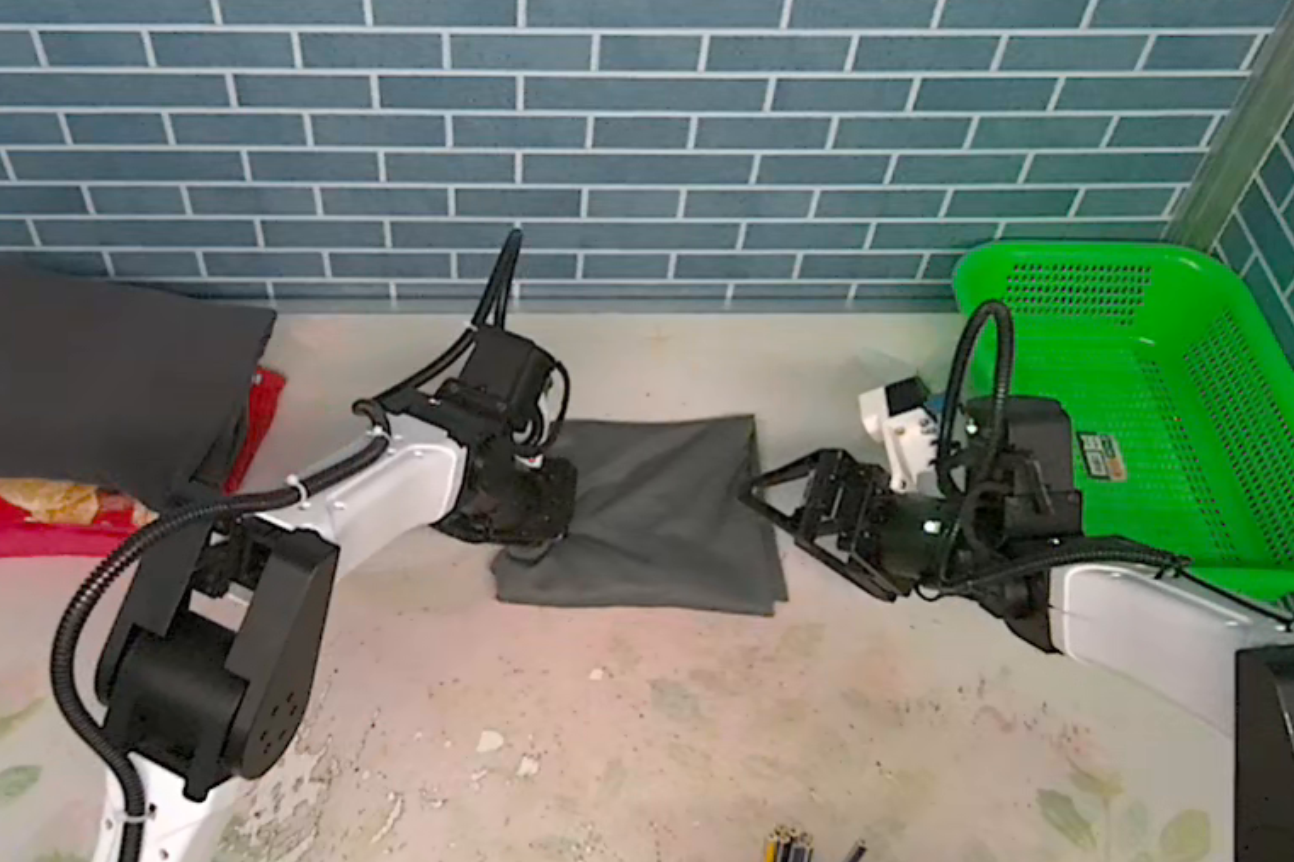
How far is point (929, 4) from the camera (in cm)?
102.0
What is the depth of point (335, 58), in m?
1.055
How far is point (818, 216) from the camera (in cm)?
119.3
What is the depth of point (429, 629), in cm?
101.0
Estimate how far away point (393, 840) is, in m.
0.897
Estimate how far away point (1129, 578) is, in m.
0.662
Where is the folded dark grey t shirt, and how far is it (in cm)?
(89, 374), 101.2 cm
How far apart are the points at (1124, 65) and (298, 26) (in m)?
0.701
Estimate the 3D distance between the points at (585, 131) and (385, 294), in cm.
28.0
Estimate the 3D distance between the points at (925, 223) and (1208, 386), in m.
0.293
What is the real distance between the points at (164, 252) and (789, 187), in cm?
60.4
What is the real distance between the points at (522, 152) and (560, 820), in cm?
57.8
